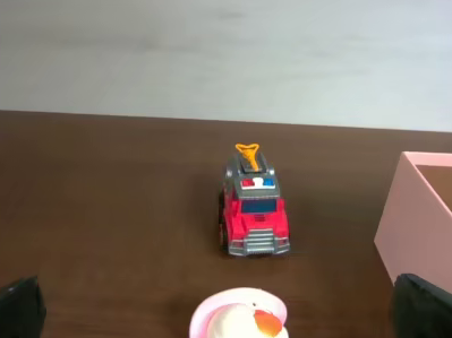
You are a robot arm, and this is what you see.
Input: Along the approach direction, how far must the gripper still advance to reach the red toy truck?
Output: About 8.3 inches.
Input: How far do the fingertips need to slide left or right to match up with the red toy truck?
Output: It's 1.2 inches to the right.
